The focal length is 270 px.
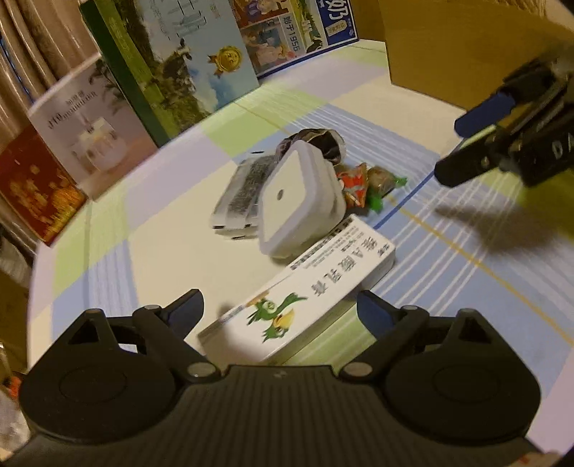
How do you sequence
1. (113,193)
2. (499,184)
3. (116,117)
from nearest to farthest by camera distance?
(499,184) < (116,117) < (113,193)

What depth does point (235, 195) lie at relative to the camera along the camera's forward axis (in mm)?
215

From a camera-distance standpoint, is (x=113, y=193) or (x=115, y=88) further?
(x=113, y=193)

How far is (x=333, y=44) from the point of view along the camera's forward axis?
1.518 ft

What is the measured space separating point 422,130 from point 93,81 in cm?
40.8

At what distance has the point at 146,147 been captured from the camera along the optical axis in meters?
0.36

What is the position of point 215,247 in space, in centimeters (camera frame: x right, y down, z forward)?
(-5.3, 1.6, 21.6)

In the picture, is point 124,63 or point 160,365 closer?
point 160,365

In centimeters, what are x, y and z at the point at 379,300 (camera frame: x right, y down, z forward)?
(4.7, 3.4, 11.7)

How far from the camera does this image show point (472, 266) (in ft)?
0.47

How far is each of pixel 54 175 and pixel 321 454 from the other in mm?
445

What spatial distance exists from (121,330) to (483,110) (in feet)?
0.83

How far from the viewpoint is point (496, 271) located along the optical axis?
0.439ft

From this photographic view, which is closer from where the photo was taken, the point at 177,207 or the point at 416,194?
the point at 416,194

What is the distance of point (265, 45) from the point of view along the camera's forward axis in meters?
0.41

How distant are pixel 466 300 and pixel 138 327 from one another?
173 millimetres

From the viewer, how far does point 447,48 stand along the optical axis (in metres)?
0.20

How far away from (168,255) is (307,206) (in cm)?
14.5

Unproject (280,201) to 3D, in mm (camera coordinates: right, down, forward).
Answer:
(0, -17, 169)

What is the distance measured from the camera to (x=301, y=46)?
437mm

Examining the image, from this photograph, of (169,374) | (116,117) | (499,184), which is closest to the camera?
(169,374)

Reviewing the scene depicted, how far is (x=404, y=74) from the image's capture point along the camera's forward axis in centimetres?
28.3

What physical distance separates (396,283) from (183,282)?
0.16 m
